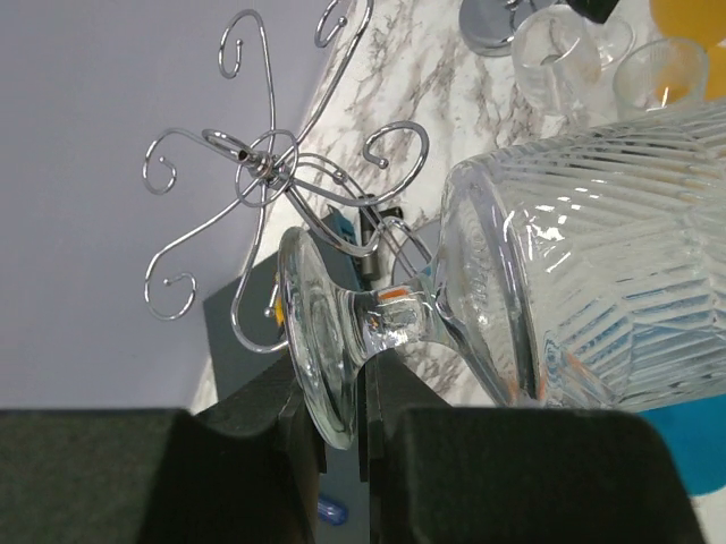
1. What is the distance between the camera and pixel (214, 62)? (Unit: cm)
64.2 centimetres
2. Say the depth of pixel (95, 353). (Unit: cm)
63.4 centimetres
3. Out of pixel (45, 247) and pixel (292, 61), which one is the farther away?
Pixel (292, 61)
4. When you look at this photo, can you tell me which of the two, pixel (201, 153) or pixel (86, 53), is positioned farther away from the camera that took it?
Pixel (201, 153)
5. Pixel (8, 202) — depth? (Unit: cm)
50.8 centimetres
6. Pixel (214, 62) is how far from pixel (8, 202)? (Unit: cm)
32.6 centimetres
